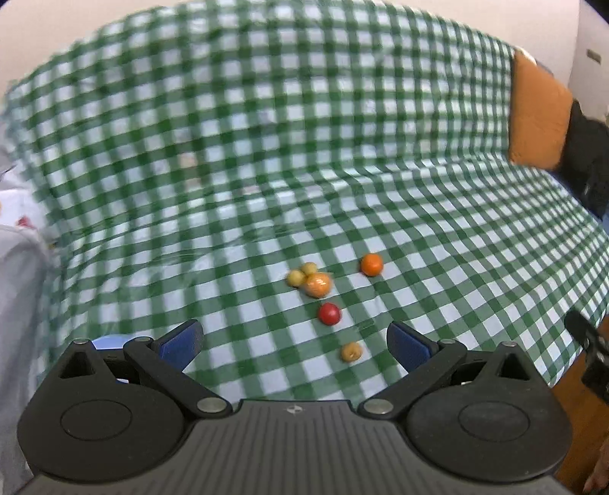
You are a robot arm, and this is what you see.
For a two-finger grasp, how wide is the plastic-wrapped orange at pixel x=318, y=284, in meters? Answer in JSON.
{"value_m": 0.042}
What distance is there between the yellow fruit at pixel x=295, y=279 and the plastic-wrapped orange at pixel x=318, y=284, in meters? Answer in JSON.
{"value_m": 0.040}
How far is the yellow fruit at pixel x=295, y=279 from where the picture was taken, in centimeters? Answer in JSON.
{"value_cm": 43.3}
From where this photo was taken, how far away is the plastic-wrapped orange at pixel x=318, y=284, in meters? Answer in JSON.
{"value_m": 0.413}
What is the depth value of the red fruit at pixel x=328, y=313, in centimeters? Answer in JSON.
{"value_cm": 38.8}
